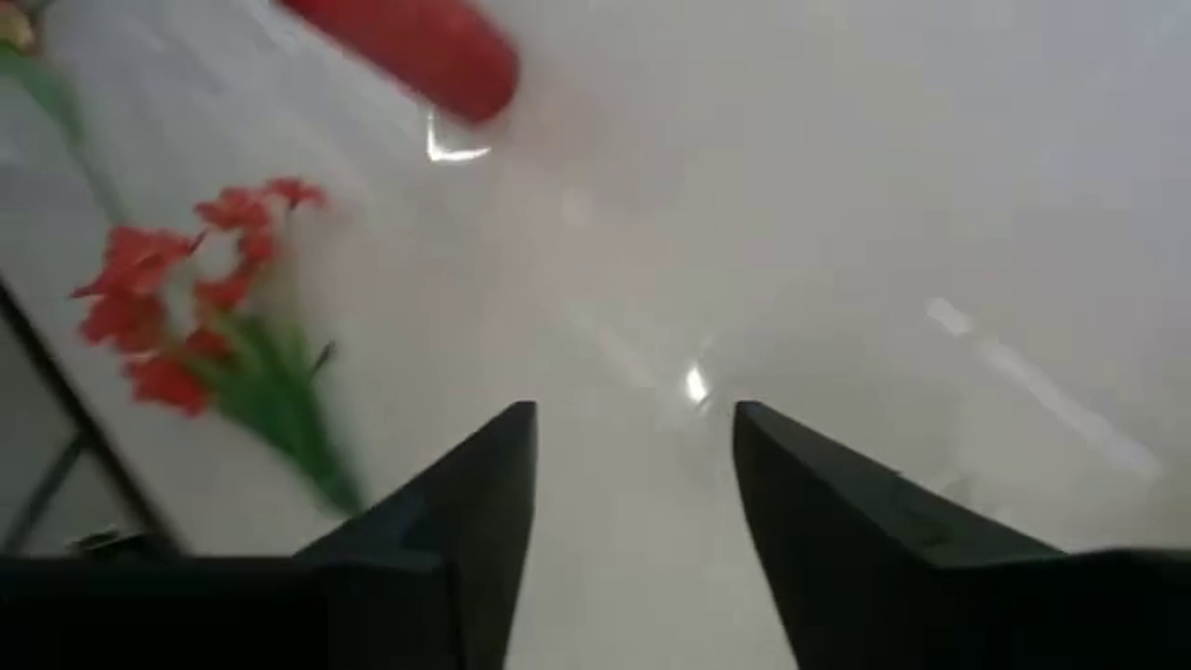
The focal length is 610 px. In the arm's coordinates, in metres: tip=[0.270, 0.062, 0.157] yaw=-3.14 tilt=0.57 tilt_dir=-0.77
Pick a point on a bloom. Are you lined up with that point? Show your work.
Bloom: at (233, 213)
Where the gripper would land: (779, 384)
Error right in the picture ≈ -0.340 m
Error up in the picture ≈ 0.103 m
Picture right, in the arm's axes = (cos(yaw), sin(yaw)) = (cos(-3.14), sin(-3.14)) = (-1.000, -0.002)
Picture up, in the arm's axes = (-sin(yaw), cos(yaw)) = (0.002, -1.000)
Move = error right × picture right + error up × picture up = -0.340 × (-1.000, -0.002) + 0.103 × (0.002, -1.000) = (0.340, -0.102) m
Goal = tip + move = (0.270, 0.062) + (0.340, -0.102) = (0.610, -0.040) m
Distance to move = √(0.340² + (-0.102)²) = 0.355 m
Lined up (within 0.02 m)? 0.355 ≥ 0.02, so no
